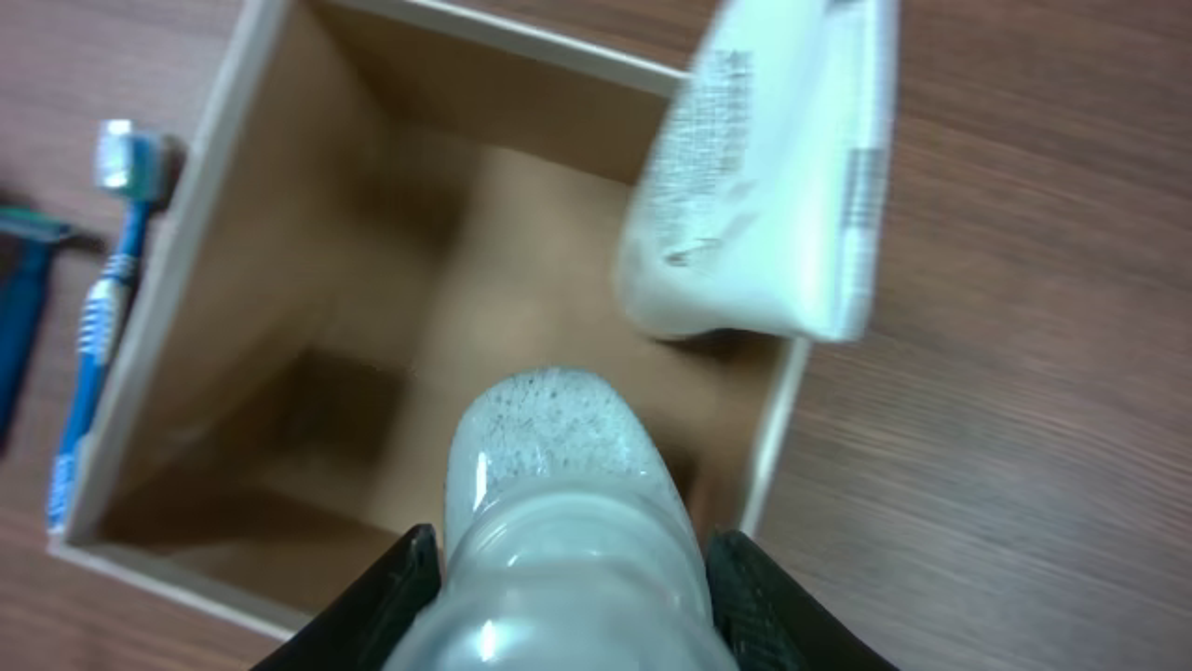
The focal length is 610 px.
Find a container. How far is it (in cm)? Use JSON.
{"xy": [382, 261], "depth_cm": 27.7}
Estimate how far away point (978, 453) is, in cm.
26.3
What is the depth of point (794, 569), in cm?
26.1
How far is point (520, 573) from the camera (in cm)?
7.7
